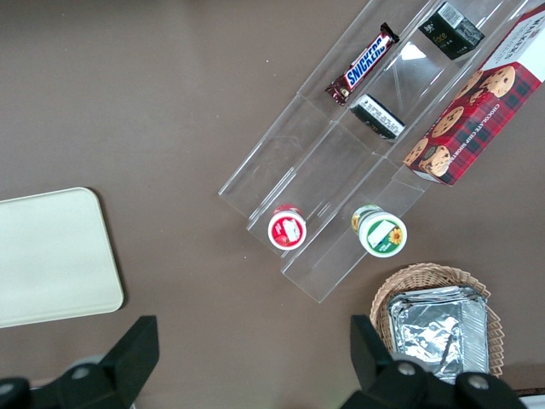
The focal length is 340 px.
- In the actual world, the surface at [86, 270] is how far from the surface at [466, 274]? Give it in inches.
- 28.3 in
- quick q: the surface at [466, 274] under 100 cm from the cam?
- Yes
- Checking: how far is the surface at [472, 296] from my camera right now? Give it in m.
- 0.580 m
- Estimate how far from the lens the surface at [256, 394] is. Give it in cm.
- 70.3 cm
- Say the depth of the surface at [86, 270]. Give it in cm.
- 67.3 cm
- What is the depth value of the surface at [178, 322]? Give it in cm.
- 68.4 cm
